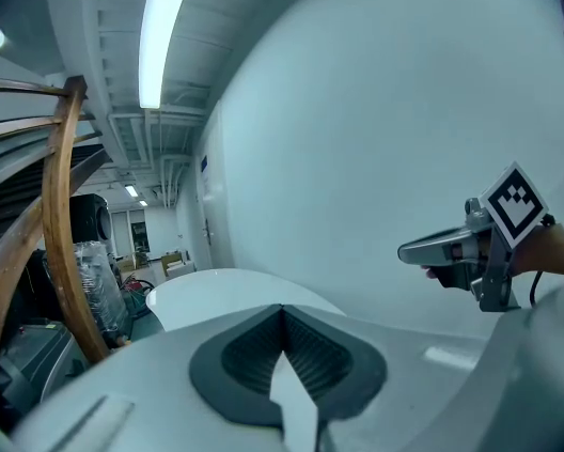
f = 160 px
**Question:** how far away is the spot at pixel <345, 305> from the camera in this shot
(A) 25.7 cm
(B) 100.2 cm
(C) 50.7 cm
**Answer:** (C)

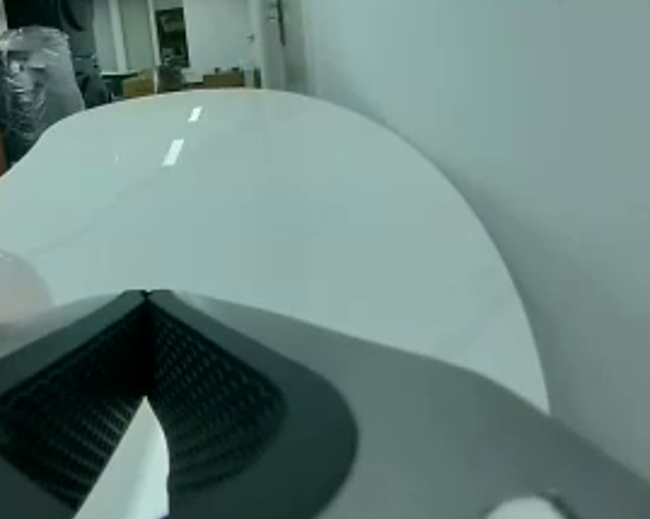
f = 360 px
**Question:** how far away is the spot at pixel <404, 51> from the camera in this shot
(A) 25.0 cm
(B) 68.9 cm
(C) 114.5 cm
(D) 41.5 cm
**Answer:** (D)

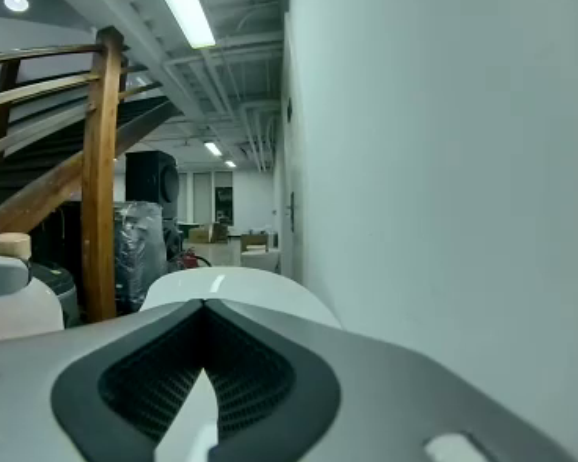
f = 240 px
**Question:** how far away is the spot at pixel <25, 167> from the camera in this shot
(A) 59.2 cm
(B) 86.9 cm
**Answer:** (B)

